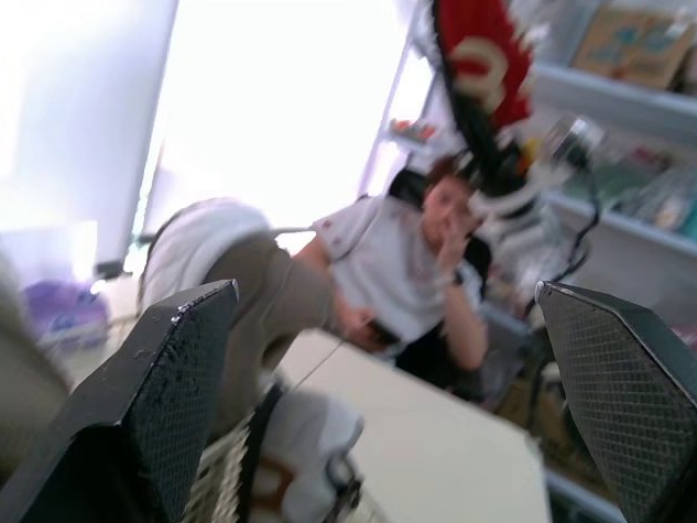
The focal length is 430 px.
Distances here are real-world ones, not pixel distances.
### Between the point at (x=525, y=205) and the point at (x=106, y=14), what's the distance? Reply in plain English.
The segment joining the point at (x=525, y=205) and the point at (x=106, y=14) has a length of 89.2 cm.

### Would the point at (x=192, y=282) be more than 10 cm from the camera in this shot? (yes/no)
yes

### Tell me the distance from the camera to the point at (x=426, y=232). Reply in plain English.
The point at (x=426, y=232) is at a depth of 119.5 cm.

